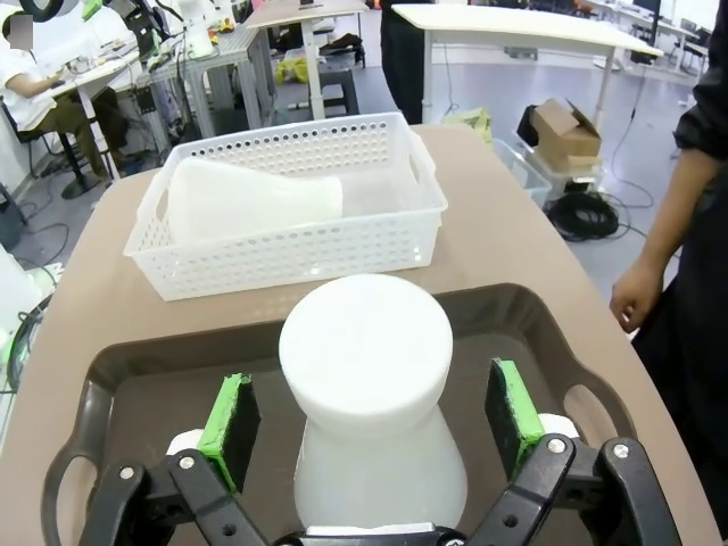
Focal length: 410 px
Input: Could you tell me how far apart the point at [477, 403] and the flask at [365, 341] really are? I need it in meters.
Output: around 0.20 meters
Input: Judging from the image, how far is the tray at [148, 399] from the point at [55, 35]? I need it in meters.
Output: around 2.29 meters
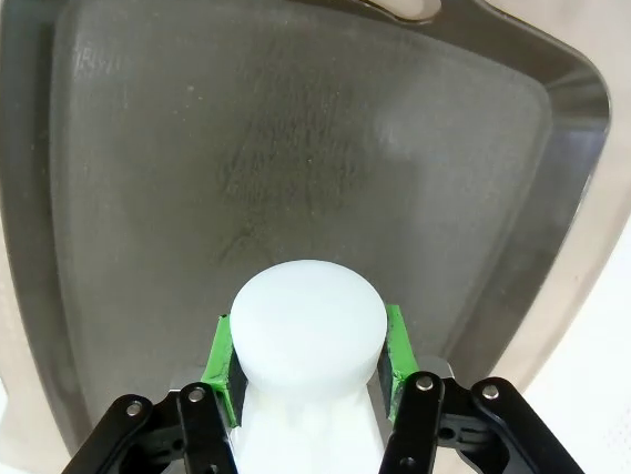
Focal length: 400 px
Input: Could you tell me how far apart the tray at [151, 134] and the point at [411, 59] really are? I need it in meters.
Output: around 0.12 meters
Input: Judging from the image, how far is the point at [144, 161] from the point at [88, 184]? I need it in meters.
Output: around 0.03 meters
